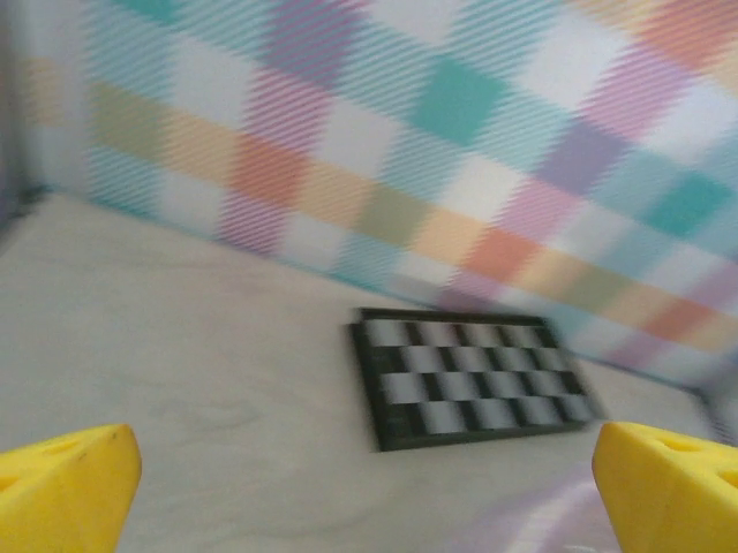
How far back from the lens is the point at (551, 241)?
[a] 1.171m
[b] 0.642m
[b] 0.642m
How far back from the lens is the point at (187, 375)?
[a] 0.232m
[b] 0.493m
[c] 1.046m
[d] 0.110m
[b] 0.493m
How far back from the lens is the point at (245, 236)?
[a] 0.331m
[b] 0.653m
[b] 0.653m
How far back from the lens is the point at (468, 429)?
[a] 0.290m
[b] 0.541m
[b] 0.541m
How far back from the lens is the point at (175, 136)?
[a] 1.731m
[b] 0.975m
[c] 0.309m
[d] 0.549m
[d] 0.549m
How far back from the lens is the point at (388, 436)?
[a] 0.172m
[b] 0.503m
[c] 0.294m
[b] 0.503m
